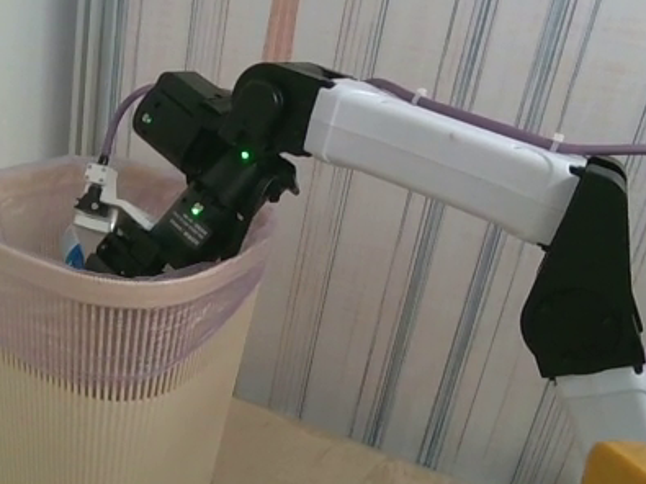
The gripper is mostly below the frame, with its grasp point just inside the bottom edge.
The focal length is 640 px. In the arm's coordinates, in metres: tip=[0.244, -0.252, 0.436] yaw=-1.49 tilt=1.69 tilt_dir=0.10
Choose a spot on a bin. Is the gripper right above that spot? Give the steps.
Bin: at (97, 376)
Where the gripper would land: below the image
Gap right in the image ≈ -0.106 m
Gap up in the image ≈ 0.332 m
Image right, in the arm's axes = (cos(yaw), sin(yaw)) = (cos(-1.49), sin(-1.49)) = (0.081, -0.997)
Image up, in the arm's axes = (-sin(yaw), cos(yaw)) = (0.997, 0.081)
Move = gap right × image right + gap up × image up = -0.106 × (0.081, -0.997) + 0.332 × (0.997, 0.081) = (0.322, 0.133) m
Target = tip + move = (0.244, -0.252) + (0.322, 0.133) = (0.566, -0.119) m
Distance to move = √(0.322² + 0.133²) = 0.348 m
Lined up (within 0.02 m)? 0.348 ≥ 0.02, so no
